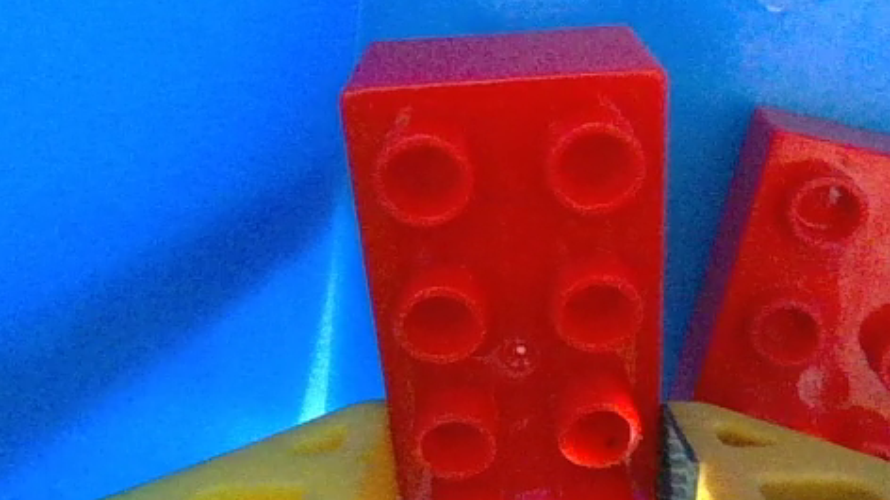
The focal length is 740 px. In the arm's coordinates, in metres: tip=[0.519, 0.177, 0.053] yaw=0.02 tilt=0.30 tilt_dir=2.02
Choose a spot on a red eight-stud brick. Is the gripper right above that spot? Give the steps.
Red eight-stud brick: pixel (504, 257)
Spot straight below the gripper: (531, 444)
Gap right in the picture ≈ -0.001 m
Gap up in the picture ≈ 0.028 m
Picture right, in the arm's axes = (cos(yaw), sin(yaw)) = (cos(0.02), sin(0.02)) = (1.000, 0.020)
Picture up, in the arm's axes = (-sin(yaw), cos(yaw)) = (-0.020, 1.000)
Move = gap right * picture right + gap up * picture up = -0.001 * (1.000, 0.020) + 0.028 * (-0.020, 1.000) = (-0.002, 0.028) m
Target = tip + move = (0.519, 0.177) + (-0.002, 0.028) = (0.517, 0.205) m
Distance to move = sqrt((-0.002)^2 + 0.028^2) = 0.028 m
Lined up (within 0.02 m)? 0.028 >= 0.02, so no
